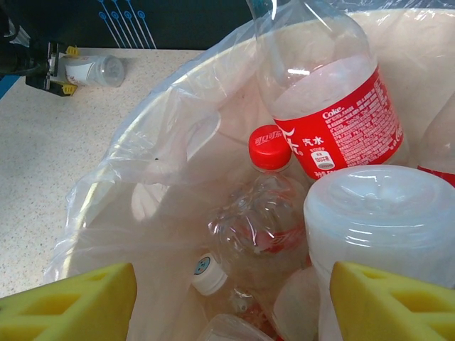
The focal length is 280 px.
Assuming the fingertips can cover 0.04 meters in a straight line, is the pale white-capped bottle @ (384, 214) too far for them to reach? Return a boolean. -> true
Tell me: which way should the gripper move sideways to avoid the crushed red-capped bottle @ (266, 206), left or right? -> left
To drag the red-labelled bottle @ (334, 121) across to the crushed red-capped bottle @ (266, 206), does it go up or down in the image? -> down
